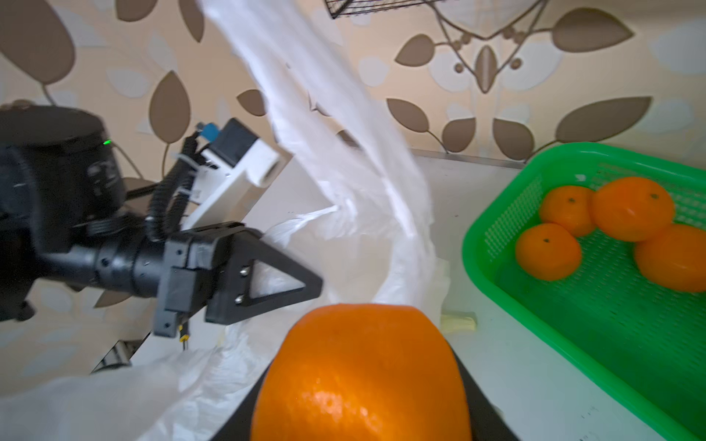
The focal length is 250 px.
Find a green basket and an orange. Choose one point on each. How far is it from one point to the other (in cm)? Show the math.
Green basket: pixel (623, 326), depth ≈ 30.3 cm
Orange: pixel (364, 379), depth ≈ 5.9 cm
Difference across the image ≈ 33.7 cm
Depth difference = 30.3 - 5.9 = 24.4 cm
Straight-line distance = √(difference across the image² + depth difference²) = √(33.7² + 24.4²) = 41.6 cm
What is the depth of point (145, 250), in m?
0.192
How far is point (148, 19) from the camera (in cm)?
52.9
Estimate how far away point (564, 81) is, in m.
0.372
